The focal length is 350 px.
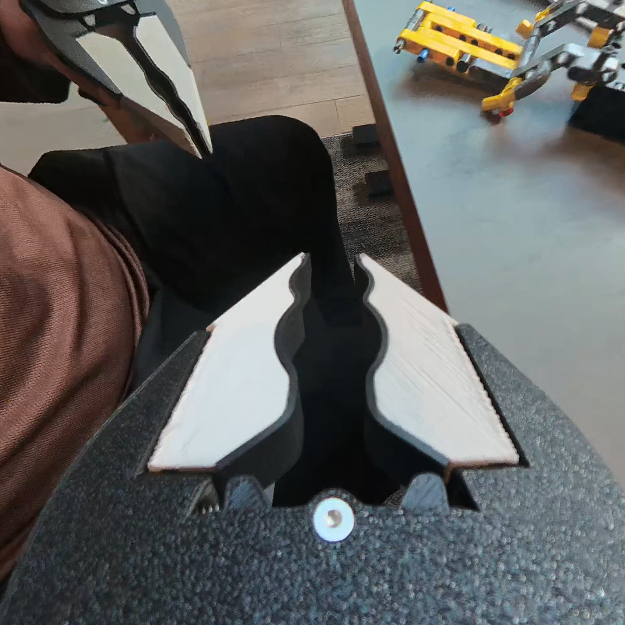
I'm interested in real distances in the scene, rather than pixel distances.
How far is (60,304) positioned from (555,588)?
0.251 metres

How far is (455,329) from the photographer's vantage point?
0.094 meters

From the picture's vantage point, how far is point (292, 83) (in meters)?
1.216

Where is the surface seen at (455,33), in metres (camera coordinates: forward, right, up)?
(0.206, 0.091, 0.177)

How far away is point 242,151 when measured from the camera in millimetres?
350

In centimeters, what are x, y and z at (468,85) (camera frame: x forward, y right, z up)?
(21.2, 10.1, 14.7)

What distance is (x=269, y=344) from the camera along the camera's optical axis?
91 mm

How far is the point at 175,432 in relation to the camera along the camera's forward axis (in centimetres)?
7.1

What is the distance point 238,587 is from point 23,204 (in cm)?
28.6

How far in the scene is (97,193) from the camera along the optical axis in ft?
1.116

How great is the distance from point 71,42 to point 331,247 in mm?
242

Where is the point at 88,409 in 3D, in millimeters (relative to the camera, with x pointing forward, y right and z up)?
(223, -131, -56)

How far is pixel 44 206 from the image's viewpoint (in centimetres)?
26.0

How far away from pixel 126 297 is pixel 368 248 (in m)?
0.750

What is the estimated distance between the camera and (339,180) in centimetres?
103.7

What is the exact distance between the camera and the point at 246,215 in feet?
1.136

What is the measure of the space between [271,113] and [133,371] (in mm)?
1161

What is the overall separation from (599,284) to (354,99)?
4.015 feet
